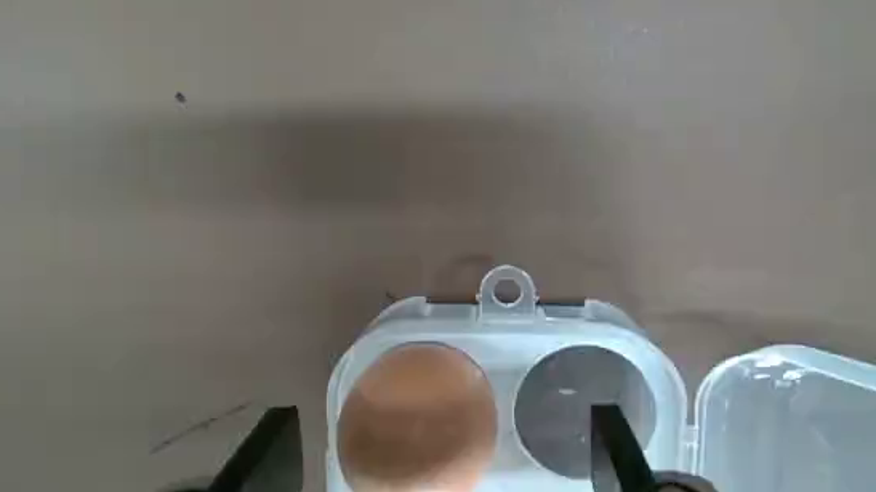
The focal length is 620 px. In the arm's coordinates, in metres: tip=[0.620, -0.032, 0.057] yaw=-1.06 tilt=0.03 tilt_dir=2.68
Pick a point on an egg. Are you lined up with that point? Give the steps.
Egg: at (420, 431)
Where the gripper would land: (451, 414)
Error right in the image ~ -0.008 m
Error up in the image ~ -0.004 m
Image right, in the arm's axes = (cos(yaw), sin(yaw)) = (cos(-1.06), sin(-1.06)) = (0.489, -0.872)
Image up, in the arm's axes = (-sin(yaw), cos(yaw)) = (0.872, 0.489)
Move = error right * image right + error up * image up = -0.008 * (0.489, -0.872) + (-0.004) * (0.872, 0.489) = (-0.007, 0.005) m
Target = tip + move = (0.620, -0.032) + (-0.007, 0.005) = (0.613, -0.027) m
Distance to move = sqrt((-0.007)**2 + 0.005**2) = 0.009 m
Lined up (within 0.02 m)? 0.009 < 0.02, so yes
